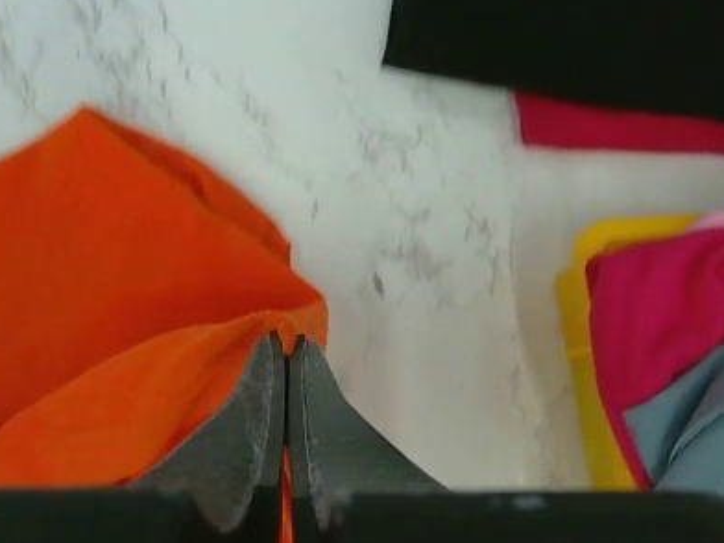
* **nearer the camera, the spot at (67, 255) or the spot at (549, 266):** spot at (67, 255)
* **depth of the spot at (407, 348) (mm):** 404
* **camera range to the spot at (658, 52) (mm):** 441
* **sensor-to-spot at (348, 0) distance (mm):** 447
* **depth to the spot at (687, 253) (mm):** 362
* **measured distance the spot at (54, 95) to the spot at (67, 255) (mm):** 96
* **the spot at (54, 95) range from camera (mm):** 393
